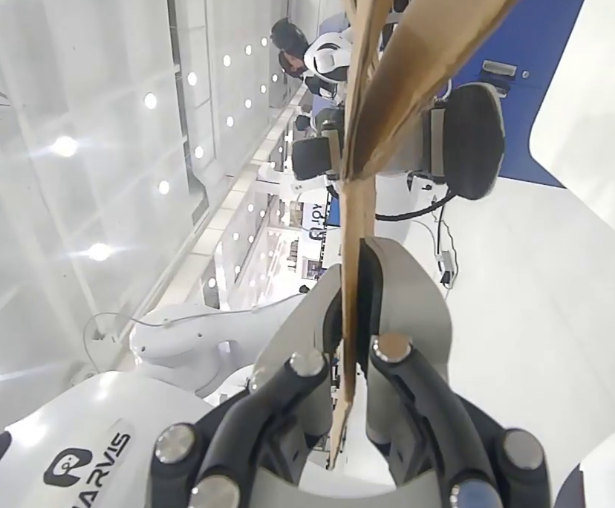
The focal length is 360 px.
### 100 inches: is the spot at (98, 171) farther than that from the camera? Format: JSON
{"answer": true}

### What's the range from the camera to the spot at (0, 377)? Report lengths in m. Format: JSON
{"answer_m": 3.409}

